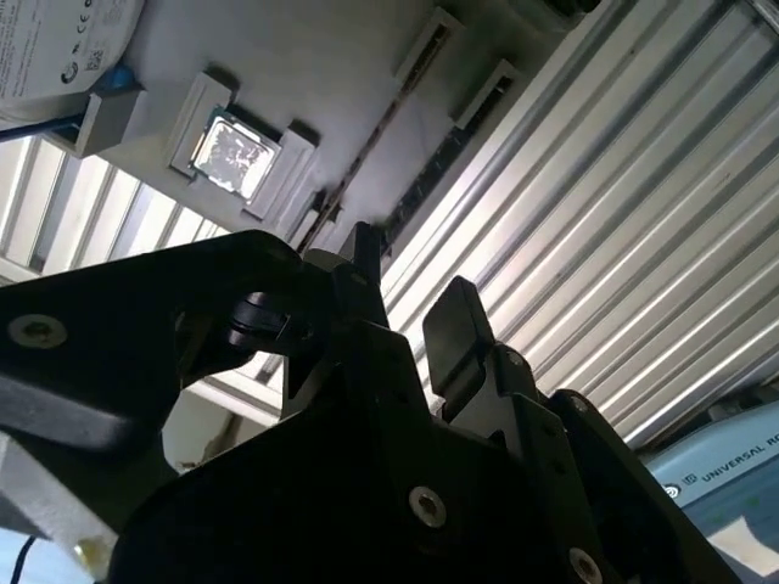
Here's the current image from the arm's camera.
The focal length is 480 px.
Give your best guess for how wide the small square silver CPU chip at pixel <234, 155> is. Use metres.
The small square silver CPU chip at pixel <234, 155>: about 0.036 metres.
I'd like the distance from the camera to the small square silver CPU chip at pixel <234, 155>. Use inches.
Somewhere near 9.6 inches.
